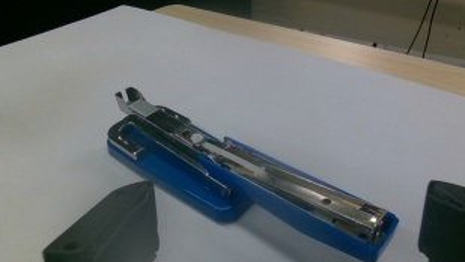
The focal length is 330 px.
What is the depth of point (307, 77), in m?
0.322
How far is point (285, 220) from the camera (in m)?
0.171
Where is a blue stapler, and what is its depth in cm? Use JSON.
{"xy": [217, 173], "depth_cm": 19.1}
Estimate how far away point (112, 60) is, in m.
0.383
